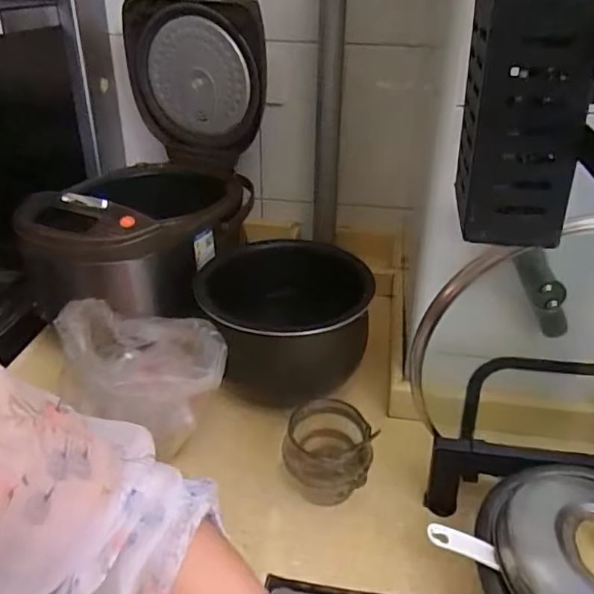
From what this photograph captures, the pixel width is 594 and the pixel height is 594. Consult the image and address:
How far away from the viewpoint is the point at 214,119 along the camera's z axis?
94.1cm

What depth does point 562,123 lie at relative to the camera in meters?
0.259

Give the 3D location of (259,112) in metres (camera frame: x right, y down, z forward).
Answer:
(-0.064, -0.314, 0.917)

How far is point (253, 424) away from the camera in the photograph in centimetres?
71.4

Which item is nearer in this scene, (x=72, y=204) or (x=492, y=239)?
(x=492, y=239)

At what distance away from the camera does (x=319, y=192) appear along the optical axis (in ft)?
4.486

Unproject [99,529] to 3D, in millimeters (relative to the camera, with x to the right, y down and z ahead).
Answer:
(-101, 118, 303)

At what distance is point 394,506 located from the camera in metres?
0.614

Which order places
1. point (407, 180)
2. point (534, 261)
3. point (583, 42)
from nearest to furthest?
point (583, 42)
point (534, 261)
point (407, 180)

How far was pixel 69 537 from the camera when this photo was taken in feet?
0.962

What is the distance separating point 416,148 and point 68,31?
700 mm

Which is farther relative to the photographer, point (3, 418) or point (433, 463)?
point (433, 463)

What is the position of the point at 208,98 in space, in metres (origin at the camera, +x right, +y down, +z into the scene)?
(-0.152, -0.342, 0.928)

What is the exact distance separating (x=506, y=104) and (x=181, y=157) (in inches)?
31.19

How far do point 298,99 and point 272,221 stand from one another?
10.12 inches

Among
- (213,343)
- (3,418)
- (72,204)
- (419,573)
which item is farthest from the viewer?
(72,204)

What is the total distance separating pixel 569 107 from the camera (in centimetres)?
25.2

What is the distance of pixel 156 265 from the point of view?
87.3 cm

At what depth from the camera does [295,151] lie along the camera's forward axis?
3.413ft

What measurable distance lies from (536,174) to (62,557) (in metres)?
0.305

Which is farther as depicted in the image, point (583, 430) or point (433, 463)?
point (583, 430)

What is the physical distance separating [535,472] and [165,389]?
379 mm
